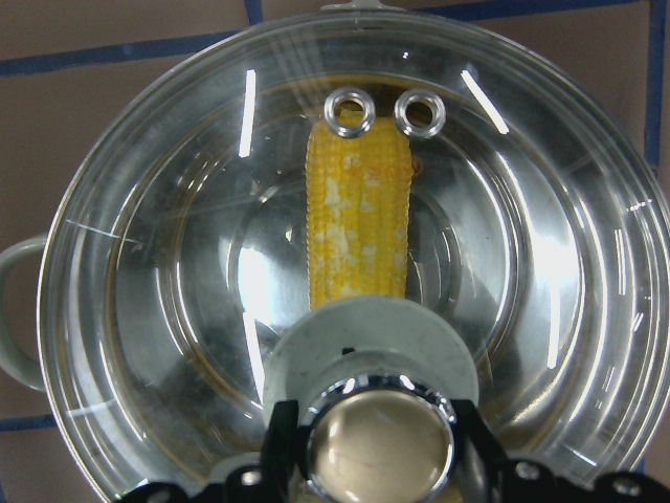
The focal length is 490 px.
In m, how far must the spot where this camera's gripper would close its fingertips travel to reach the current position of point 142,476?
0.105

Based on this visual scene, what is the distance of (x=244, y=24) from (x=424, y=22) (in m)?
0.155

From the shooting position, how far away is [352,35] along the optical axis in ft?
0.569

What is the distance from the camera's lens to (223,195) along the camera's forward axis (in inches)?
10.32

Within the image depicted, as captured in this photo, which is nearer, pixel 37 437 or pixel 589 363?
pixel 589 363

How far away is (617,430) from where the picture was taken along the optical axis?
0.202 m

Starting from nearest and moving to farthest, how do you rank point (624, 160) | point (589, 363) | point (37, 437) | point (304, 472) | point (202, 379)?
1. point (304, 472)
2. point (624, 160)
3. point (589, 363)
4. point (202, 379)
5. point (37, 437)

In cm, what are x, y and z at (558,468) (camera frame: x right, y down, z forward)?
(9.7, 9.6, 21.4)

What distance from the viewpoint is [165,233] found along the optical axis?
0.800 ft

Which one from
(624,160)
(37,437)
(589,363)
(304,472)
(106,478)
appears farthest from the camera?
(37,437)

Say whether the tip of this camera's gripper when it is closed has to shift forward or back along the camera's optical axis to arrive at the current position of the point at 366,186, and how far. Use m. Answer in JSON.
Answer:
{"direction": "forward", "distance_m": 0.054}

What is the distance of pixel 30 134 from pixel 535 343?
32.2 centimetres

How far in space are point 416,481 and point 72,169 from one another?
28.0 centimetres

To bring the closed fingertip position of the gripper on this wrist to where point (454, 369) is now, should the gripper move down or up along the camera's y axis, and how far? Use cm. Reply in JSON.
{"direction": "up", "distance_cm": 2.0}

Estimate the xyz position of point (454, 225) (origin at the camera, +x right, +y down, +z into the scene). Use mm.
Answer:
(66, -15, 275)

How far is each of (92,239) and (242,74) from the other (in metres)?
0.086

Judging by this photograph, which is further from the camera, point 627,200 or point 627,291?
point 627,291

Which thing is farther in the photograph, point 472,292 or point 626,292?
point 472,292

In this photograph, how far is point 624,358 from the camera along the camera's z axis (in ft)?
0.660

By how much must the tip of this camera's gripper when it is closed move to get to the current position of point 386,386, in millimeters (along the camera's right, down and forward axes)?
(2, -21, -26)

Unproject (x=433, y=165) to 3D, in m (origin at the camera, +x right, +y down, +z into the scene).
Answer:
(0.052, -0.046, 0.260)

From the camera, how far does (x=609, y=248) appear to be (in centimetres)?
19.2

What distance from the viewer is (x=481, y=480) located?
0.399 feet

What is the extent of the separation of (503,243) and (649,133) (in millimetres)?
132

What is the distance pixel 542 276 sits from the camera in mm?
251

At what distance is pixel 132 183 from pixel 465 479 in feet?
0.524

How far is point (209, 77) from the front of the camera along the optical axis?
6.99 inches
